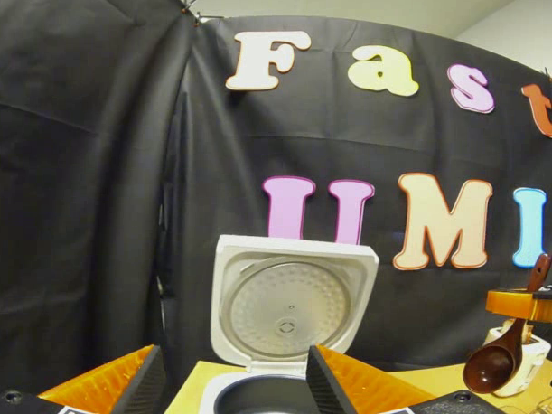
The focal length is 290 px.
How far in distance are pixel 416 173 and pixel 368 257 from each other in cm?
50.0

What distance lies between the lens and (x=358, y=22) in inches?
33.36

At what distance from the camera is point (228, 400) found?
1.114 ft

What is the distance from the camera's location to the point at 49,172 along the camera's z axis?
1.322 ft

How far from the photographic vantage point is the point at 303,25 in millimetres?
887

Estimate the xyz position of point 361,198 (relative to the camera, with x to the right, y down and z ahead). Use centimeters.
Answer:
(23.9, -2.9, 77.9)

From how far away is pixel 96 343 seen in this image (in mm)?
532

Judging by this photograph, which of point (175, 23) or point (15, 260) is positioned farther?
point (175, 23)

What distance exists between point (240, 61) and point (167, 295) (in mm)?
931

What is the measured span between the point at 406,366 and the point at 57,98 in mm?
1198

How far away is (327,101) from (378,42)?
14.31 inches

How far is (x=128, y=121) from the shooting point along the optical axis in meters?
0.657

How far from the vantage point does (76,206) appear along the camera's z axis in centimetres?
48.5

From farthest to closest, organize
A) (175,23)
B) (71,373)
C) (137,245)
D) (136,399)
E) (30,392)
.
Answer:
(175,23) → (137,245) → (71,373) → (30,392) → (136,399)

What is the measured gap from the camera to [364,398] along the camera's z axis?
8.6 cm

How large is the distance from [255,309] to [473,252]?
699mm

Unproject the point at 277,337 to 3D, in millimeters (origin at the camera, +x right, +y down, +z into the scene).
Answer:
(9, 233, 416)

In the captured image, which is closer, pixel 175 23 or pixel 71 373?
pixel 71 373

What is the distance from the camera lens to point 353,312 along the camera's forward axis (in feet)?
1.328

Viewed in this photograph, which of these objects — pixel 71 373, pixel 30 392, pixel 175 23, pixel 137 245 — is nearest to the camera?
pixel 30 392

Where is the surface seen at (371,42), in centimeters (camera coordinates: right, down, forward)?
(36.0, -65.8, 82.7)

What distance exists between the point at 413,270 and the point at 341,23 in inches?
38.75

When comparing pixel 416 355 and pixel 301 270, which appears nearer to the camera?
pixel 301 270
